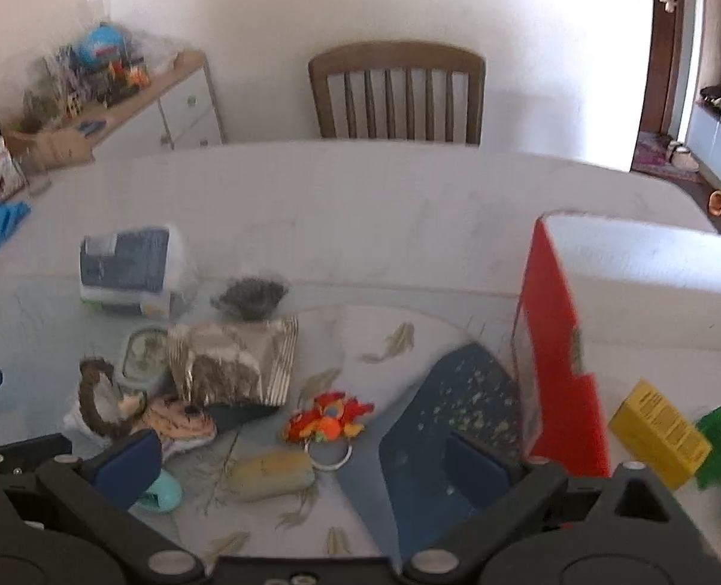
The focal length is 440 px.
the point at (251, 8) minus the point at (500, 530) depth ... 96 cm
the point at (252, 313) distance from viewpoint ... 34 cm
3D distance between the point at (499, 334) and the point at (500, 530) ... 28 cm
spatial distance the point at (252, 313) to the point at (503, 301) ... 20 cm
measured distance the point at (60, 18) to the point at (59, 143) ... 61 cm
